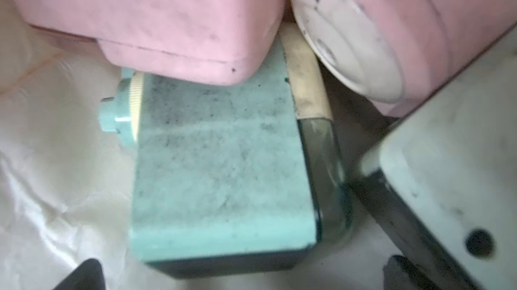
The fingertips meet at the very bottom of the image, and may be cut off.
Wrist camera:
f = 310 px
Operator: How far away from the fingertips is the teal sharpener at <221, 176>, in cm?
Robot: 3.4
